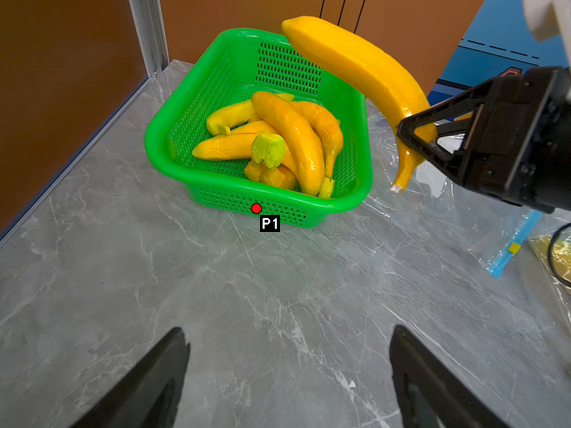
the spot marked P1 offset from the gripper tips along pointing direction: 22 cm
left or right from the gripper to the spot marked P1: Left
